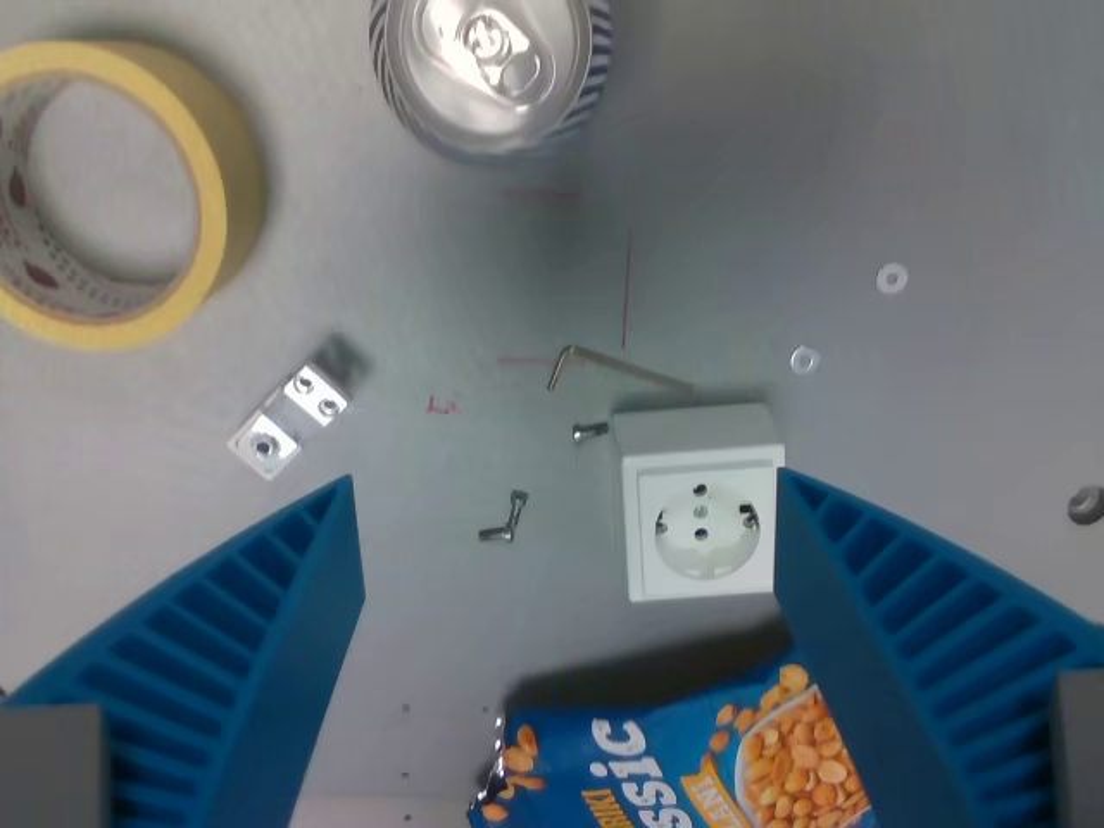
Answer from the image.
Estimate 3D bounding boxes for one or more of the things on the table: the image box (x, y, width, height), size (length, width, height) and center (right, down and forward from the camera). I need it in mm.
- white power socket: [612, 404, 173, 198]; [64, 61, 50]; [56, 33, 420] mm

